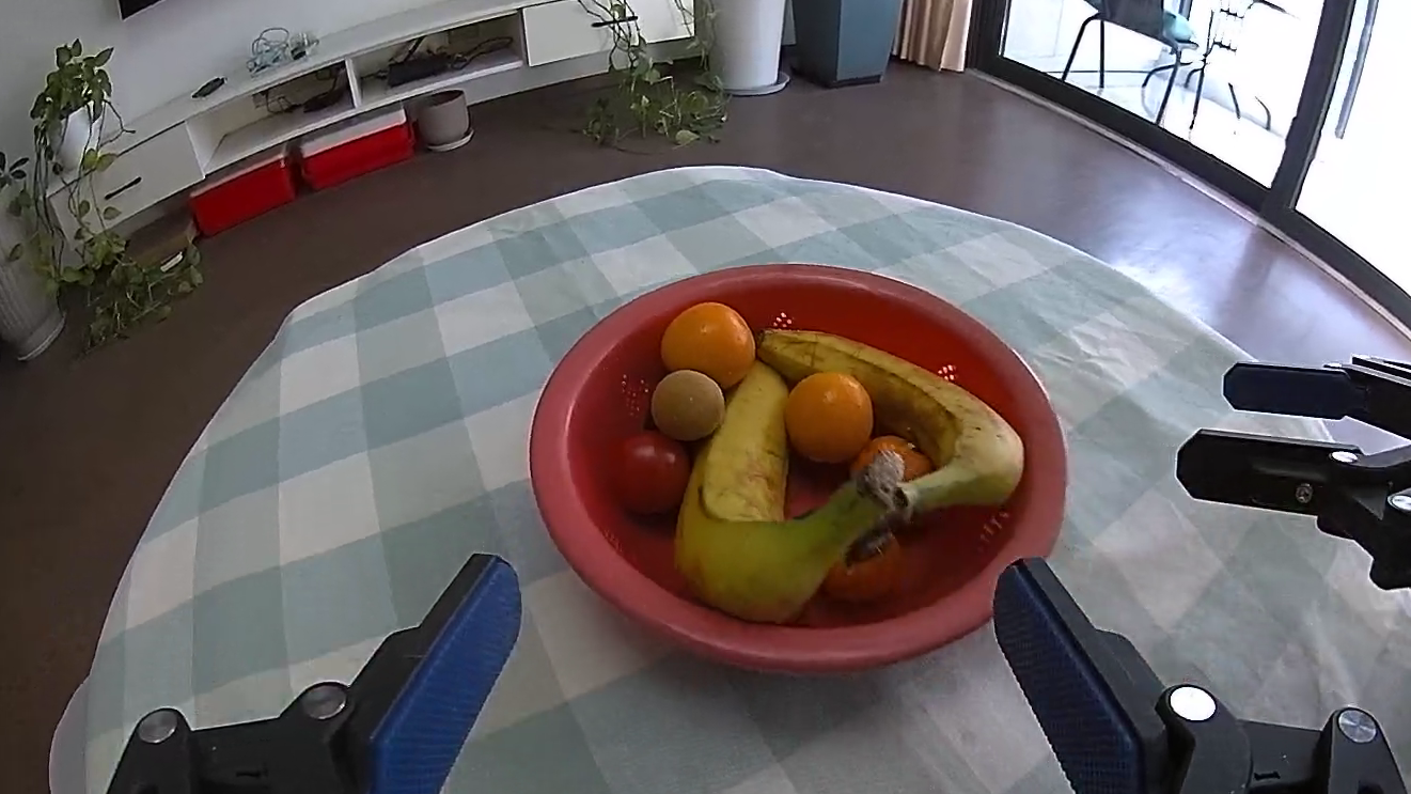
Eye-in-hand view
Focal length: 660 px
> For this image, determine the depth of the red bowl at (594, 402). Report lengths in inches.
The red bowl at (594, 402) is at a depth of 9.8 in.
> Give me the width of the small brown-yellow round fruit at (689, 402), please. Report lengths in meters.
The width of the small brown-yellow round fruit at (689, 402) is 0.027 m.
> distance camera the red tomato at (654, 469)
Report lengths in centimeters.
The camera sees the red tomato at (654, 469) at a depth of 24.1 cm.
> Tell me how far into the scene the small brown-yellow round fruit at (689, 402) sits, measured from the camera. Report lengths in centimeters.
The small brown-yellow round fruit at (689, 402) appears at a camera distance of 24.1 cm.
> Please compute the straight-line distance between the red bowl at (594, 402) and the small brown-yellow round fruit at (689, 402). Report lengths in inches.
The distance of the red bowl at (594, 402) from the small brown-yellow round fruit at (689, 402) is about 1.5 in.
